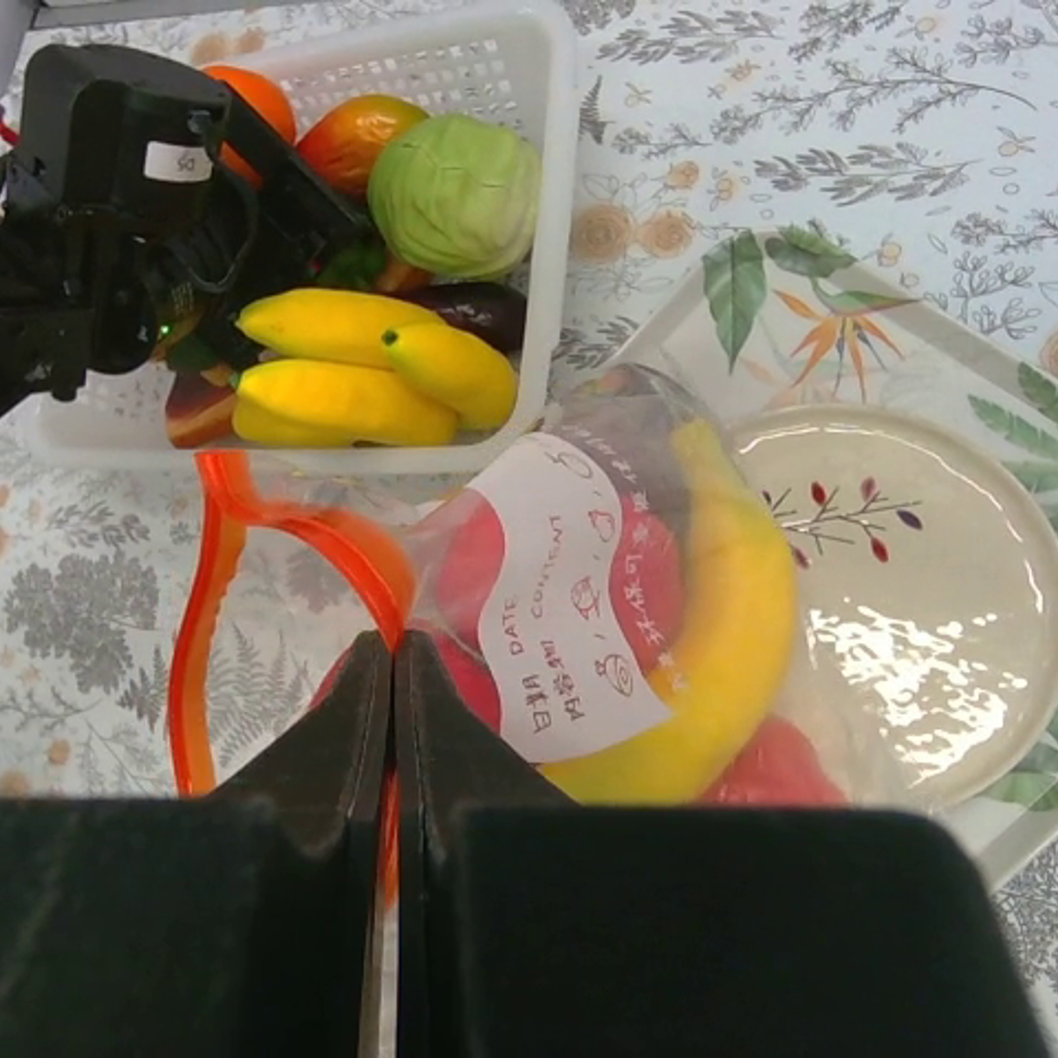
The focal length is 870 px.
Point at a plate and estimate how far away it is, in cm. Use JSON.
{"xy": [935, 571], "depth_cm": 41.1}
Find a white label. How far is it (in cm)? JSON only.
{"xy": [170, 164], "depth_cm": 32.1}
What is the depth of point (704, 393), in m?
0.483
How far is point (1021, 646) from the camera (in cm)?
39.0
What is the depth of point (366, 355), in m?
0.415
